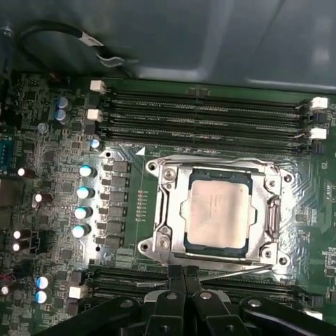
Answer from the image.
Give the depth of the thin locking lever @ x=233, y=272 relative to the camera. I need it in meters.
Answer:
Somewhere near 0.185 meters.
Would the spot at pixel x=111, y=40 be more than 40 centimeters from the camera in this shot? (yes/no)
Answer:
No
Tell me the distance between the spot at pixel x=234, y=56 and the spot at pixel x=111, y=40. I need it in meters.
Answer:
approx 0.073 meters
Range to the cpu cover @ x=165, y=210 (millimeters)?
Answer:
Estimated at 187 millimeters.
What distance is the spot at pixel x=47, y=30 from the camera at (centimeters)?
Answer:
Approximately 14.6 centimeters.
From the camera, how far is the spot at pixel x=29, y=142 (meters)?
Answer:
Estimated at 0.199 meters.
